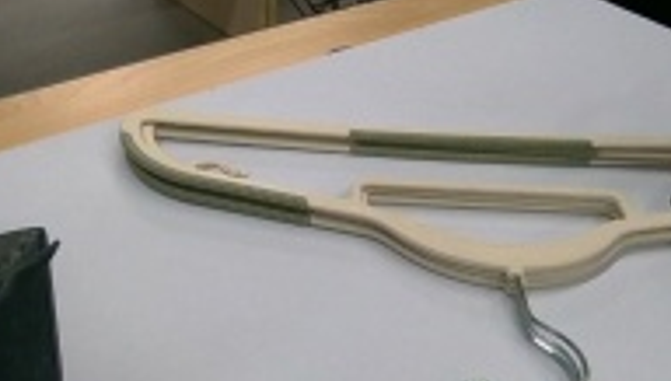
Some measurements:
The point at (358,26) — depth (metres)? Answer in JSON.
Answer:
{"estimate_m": 0.661}
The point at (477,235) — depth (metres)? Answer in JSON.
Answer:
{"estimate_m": 0.409}
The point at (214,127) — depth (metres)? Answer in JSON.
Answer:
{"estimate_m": 0.461}
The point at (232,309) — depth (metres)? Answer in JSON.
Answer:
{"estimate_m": 0.349}
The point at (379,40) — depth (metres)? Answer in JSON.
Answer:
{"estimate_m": 0.642}
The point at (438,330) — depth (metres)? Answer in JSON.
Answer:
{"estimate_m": 0.351}
